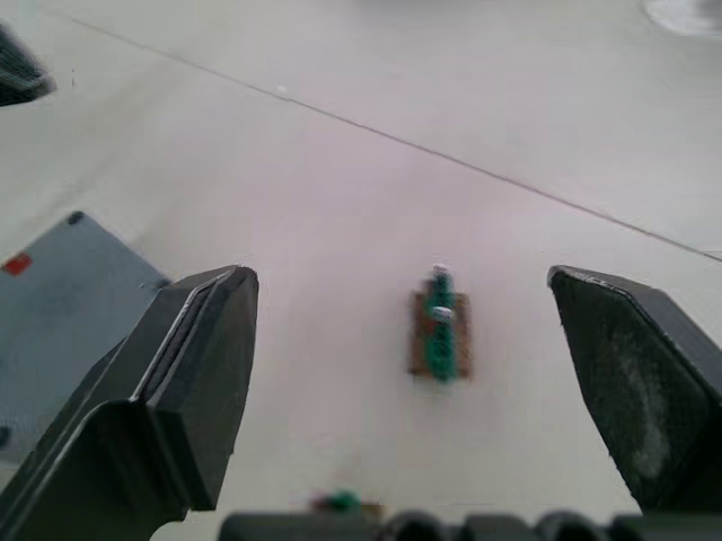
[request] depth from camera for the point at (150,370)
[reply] About 2.3 inches.
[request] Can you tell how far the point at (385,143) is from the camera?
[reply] About 11.5 inches.
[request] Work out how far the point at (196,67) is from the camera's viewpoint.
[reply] About 14.7 inches.
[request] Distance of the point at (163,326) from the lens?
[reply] About 2.6 inches.
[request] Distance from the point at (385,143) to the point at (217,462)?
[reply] About 10.0 inches.
